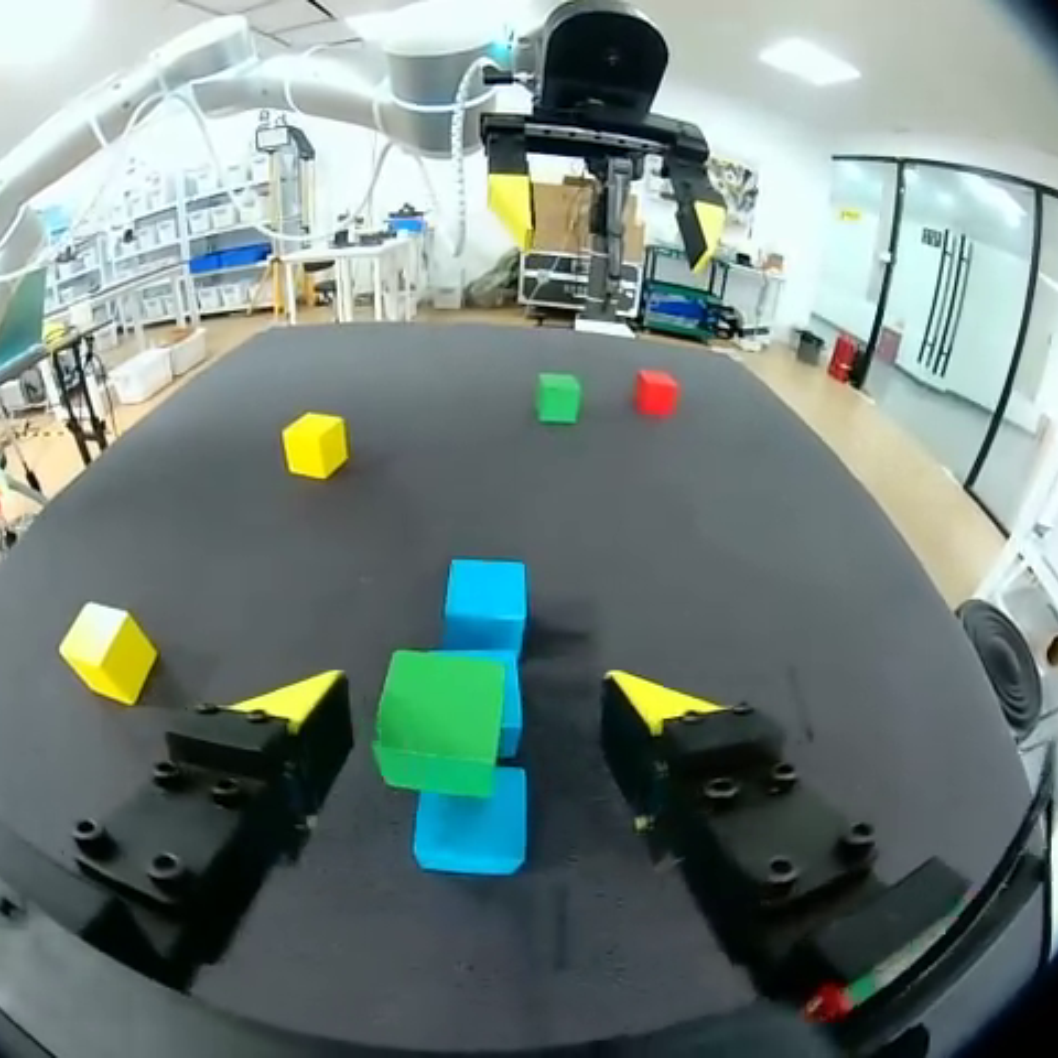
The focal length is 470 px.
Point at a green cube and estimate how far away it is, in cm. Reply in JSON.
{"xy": [441, 699], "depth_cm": 10.4}
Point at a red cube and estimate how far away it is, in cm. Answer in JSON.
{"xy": [657, 391], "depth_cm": 37.6}
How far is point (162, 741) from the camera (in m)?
0.134
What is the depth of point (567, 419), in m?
0.360
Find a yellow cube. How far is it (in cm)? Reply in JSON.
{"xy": [314, 441], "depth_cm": 27.0}
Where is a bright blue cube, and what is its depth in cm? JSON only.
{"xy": [486, 600], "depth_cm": 17.3}
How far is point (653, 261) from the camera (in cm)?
337.4
